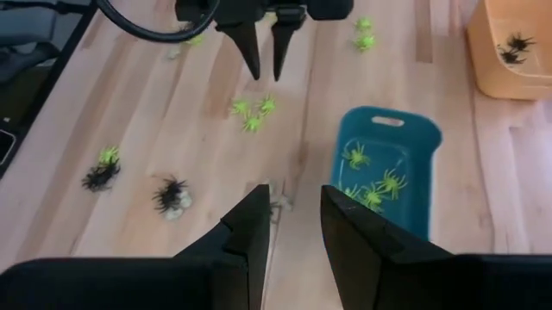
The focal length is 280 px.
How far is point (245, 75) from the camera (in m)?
0.397
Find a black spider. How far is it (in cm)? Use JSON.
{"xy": [102, 172], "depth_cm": 35.1}
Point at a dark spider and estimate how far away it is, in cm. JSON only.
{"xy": [167, 195], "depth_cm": 33.4}
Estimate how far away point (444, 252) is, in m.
0.061
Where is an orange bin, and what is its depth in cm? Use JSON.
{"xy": [504, 18], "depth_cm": 39.1}
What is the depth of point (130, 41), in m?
0.437
